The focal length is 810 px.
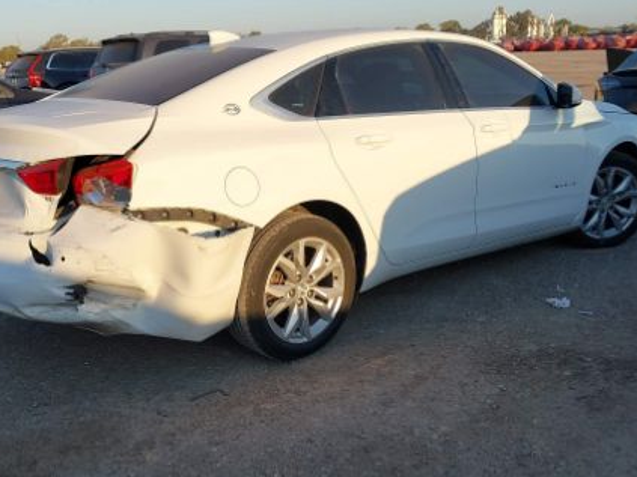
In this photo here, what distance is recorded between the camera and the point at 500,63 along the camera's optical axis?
5238 millimetres

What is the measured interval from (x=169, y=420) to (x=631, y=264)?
3567mm

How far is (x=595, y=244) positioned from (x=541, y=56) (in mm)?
35336

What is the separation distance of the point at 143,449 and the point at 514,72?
3.45m

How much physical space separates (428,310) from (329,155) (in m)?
1.24

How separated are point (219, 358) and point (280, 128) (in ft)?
3.92

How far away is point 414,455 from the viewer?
10.3 ft

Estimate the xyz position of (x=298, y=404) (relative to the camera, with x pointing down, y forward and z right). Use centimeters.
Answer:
(73, 355, -9)

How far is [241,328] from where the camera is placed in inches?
148

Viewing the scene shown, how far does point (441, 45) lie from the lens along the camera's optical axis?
16.1 ft

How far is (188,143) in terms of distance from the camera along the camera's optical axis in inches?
139

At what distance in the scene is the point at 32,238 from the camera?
3.47 metres

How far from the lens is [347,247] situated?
162 inches

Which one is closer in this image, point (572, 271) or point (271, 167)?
point (271, 167)

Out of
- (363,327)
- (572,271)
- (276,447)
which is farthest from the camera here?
(572,271)

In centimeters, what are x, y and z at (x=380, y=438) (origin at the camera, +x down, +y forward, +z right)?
(80, 326, 25)

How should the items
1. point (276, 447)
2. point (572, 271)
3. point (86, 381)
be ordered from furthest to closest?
point (572, 271)
point (86, 381)
point (276, 447)

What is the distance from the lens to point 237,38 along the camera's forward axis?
5.06 metres

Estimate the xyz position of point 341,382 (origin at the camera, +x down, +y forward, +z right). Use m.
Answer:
(0.67, 3.77, 0.10)

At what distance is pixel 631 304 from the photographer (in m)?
4.79

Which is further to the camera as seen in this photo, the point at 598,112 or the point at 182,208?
the point at 598,112

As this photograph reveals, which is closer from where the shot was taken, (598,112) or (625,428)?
(625,428)

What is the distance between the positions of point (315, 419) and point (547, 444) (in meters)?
0.93
